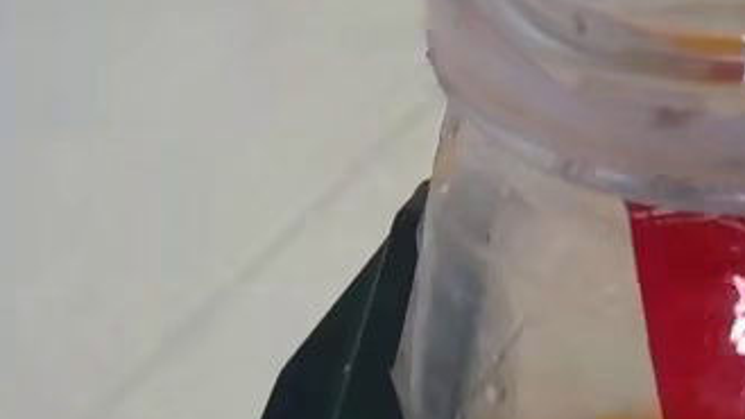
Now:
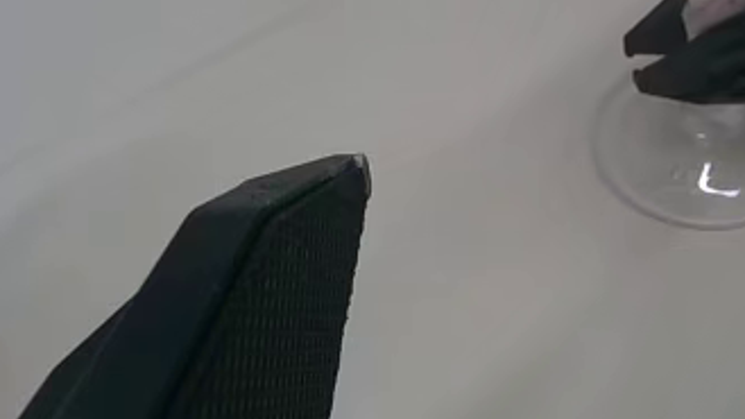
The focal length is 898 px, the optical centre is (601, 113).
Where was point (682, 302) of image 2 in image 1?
out of view
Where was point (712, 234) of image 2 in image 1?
out of view
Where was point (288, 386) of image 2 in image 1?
on the gripper
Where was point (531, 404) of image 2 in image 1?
out of view
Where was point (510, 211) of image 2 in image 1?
out of view
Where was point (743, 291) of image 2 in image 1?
out of view
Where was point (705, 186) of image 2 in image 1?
out of view
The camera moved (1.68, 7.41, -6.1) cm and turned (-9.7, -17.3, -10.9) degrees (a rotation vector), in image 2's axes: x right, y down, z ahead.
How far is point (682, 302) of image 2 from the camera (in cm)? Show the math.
Same point in image 1: out of view, so can't triangulate
Depth by eye ≈ 22.6 cm
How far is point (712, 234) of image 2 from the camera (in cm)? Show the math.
Same point in image 1: out of view, so can't triangulate
Depth by eye ≈ 24.1 cm
